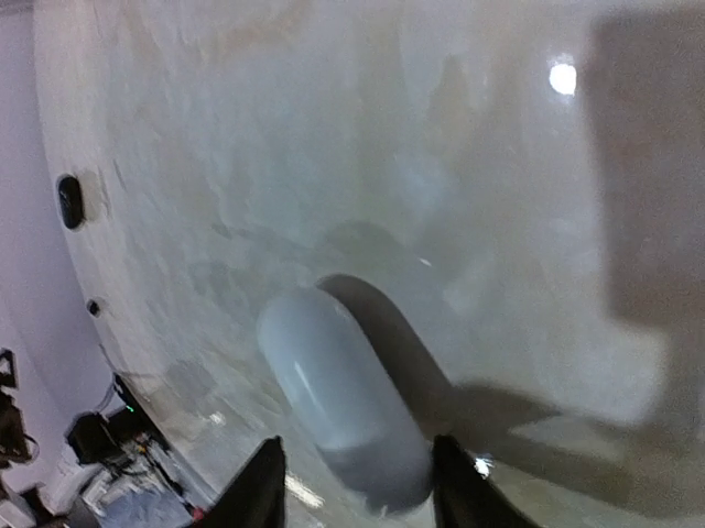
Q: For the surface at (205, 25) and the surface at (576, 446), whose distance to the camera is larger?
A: the surface at (205, 25)
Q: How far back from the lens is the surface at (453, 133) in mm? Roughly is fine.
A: about 69 mm
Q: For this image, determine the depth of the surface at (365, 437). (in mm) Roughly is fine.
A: about 76 mm
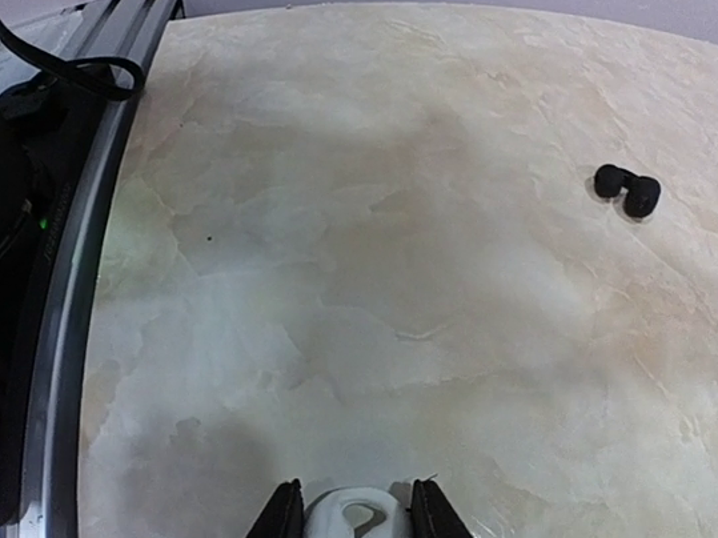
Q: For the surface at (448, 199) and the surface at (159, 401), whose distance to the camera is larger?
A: the surface at (448, 199)
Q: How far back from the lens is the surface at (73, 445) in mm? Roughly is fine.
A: about 100 mm
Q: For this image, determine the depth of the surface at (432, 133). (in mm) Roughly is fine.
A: about 169 mm
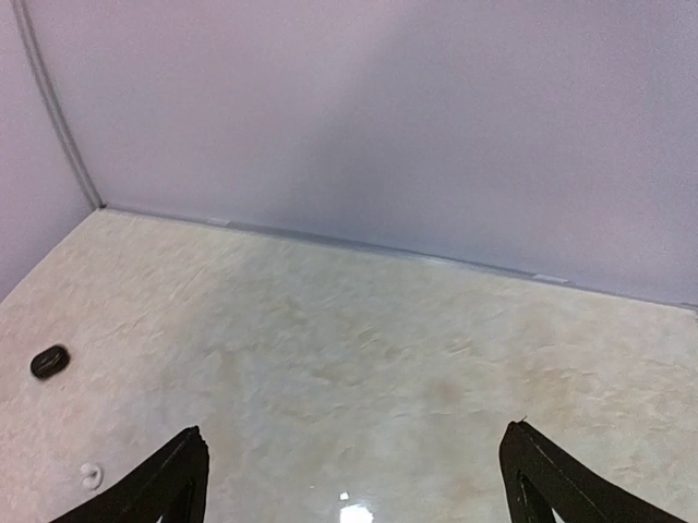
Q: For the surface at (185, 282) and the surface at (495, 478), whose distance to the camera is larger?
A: the surface at (185, 282)
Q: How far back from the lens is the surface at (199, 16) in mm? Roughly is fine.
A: about 368 mm
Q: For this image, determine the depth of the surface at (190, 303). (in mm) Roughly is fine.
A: about 453 mm
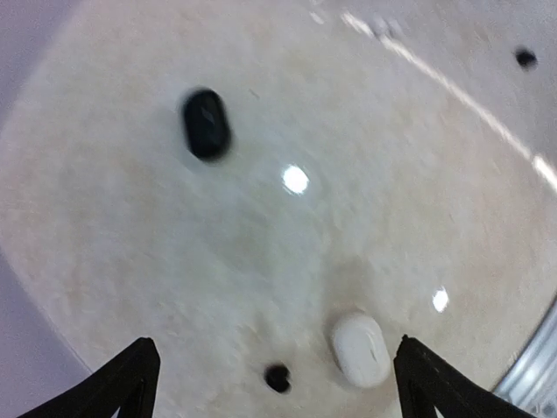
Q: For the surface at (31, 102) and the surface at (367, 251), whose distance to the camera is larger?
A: the surface at (31, 102)
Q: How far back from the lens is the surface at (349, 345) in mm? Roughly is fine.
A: about 232 mm
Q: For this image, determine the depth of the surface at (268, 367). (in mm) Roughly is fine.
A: about 241 mm
